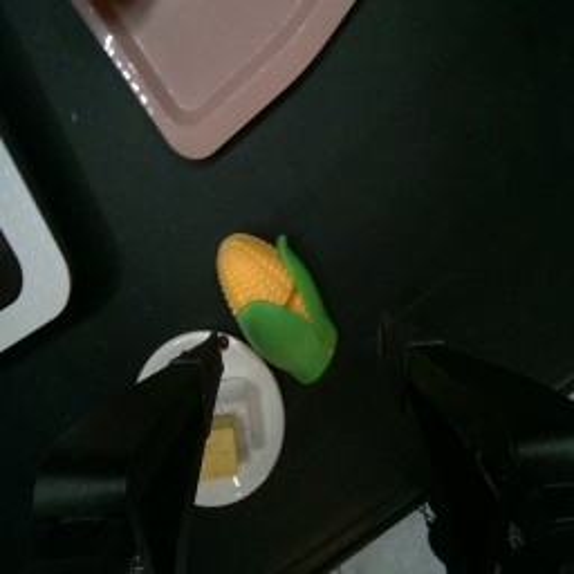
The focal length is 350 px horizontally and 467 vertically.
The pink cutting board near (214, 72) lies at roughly 21.2 cm from the camera.
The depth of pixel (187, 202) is 23.6 cm.
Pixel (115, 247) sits 24.2 cm from the camera.
